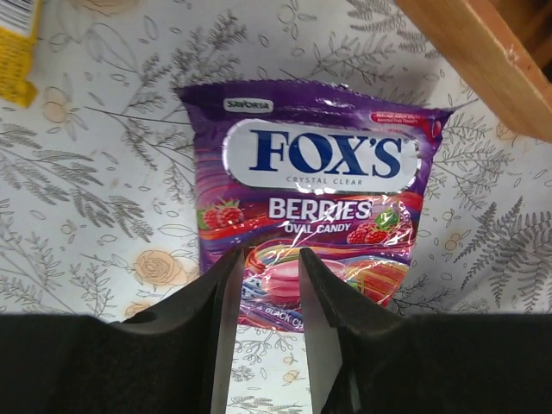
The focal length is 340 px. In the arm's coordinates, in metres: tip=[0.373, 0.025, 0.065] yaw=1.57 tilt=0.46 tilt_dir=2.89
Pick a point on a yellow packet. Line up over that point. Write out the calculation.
Yellow packet: at (18, 65)
Spot straight below the gripper: (264, 228)
Offset right in the picture ≈ -0.105 m
Offset up in the picture ≈ 0.077 m
Picture right, in the arm's axes = (cos(yaw), sin(yaw)) = (cos(1.57), sin(1.57)) = (0.001, 1.000)
Picture up, in the arm's axes = (-sin(yaw), cos(yaw)) = (-1.000, 0.001)
Move = offset right · picture right + offset up · picture up = -0.105 · (0.001, 1.000) + 0.077 · (-1.000, 0.001) = (-0.077, -0.105) m
Target = tip + move = (0.373, 0.025) + (-0.077, -0.105) = (0.296, -0.080) m
Length of the move = √((-0.077)² + (-0.105)²) = 0.130 m
Lined up to begin with (within 0.02 m)? 0.130 ≥ 0.02, so no
